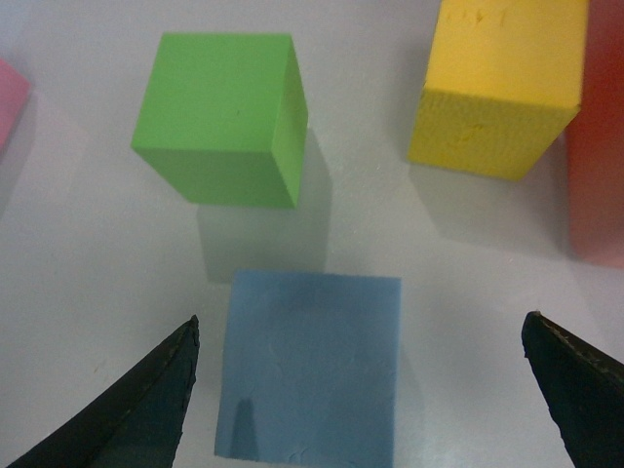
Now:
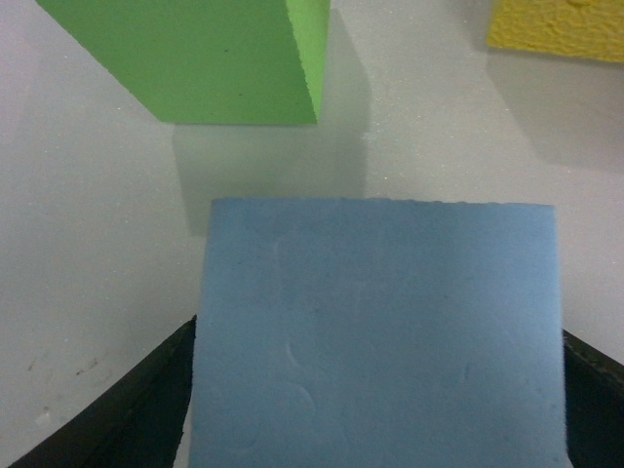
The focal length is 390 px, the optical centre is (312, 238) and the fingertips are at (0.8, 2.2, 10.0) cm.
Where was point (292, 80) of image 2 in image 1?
[278, 189]
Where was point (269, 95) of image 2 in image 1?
[264, 194]
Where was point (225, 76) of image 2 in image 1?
[236, 184]
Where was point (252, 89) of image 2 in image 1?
[252, 191]
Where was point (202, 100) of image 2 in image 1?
[220, 194]
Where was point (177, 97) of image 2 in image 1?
[204, 193]
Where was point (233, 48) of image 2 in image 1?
[243, 173]
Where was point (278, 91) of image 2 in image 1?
[269, 193]
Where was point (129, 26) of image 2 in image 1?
[183, 164]
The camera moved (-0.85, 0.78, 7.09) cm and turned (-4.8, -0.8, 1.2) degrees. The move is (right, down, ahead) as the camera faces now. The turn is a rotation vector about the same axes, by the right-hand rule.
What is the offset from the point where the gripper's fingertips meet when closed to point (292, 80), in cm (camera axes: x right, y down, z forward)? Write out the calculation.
In image 1: (278, 189)
Lens distortion: small
Corrected for the turn = (278, 189) rotated by (4.8, 0.8, -1.2) degrees = (282, 156)
Disparity in y = 156 − 80 = 76 px
Pixels from centre = 156 − 238 = -82 px
Depth = (focal length × move down − pixels from centre × move ahead) / disparity = (390 × 0.78 − (-82) × 7.09) / 76 = (304.2 − (-581.38)) / 76 = 885.58 / 76 = 11.7 cm
Right of the camera = (x − centre x) × depth / focal length = (292 − 312) × 11.7 / 390 = -0.6 cm
Down from the camera = (y − centre y) × depth / focal length = (80 − 238) × 11.7 / 390 = -4.7 cm
Offset = (right, down, depth) − fingertips = (-0.6, -4.7, 11.7) − (0.8, 2.2, 10.0) = (-1.4, -6.9, 1.7) cm
Is that point where the fingertips would close? no
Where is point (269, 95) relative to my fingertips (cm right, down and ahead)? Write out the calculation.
In image 1: (264, 194)
Lens distortion: small
Corrected for the turn = (264, 194) rotated by (4.8, 0.8, -1.2) degrees = (268, 162)
Disparity in y = 162 − 95 = 67 px
Pixels from centre = 162 − 238 = -76 px
Depth = (focal length × move down − pixels from centre × move ahead) / disparity = (390 × 0.78 − (-76) × 7.09) / 67 = (304.2 − (-538.84)) / 67 = 843.04 / 67 = 12.6 cm
Right of the camera = (x − centre x) × depth / focal length = (269 − 312) × 12.6 / 390 = -1.4 cm
Down from the camera = (y − centre y) × depth / focal length = (95 − 238) × 12.6 / 390 = -4.6 cm
Offset = (right, down, depth) − fingertips = (-1.4, -4.6, 12.6) − (0.8, 2.2, 10.0) = (-2.2, -6.8, 2.6) cm
Is that point where the fingertips would close? no
